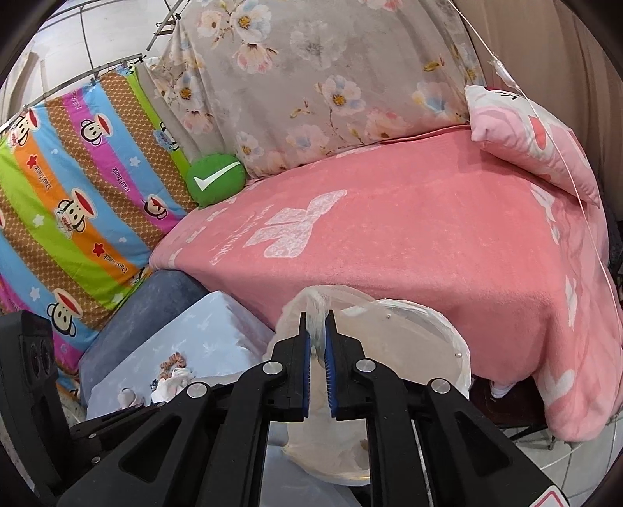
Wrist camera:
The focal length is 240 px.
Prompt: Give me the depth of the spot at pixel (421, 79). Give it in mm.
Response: I'd say 568 millimeters.

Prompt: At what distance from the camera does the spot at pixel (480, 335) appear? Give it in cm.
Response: 28.3 centimeters.

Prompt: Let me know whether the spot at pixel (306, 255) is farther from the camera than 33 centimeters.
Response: Yep.

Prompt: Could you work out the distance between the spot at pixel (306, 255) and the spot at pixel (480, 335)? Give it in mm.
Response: Looks like 339 millimeters.

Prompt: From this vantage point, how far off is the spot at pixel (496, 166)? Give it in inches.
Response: It's about 15.8 inches away.

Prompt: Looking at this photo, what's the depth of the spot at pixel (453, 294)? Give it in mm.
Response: Depth: 281 millimeters.

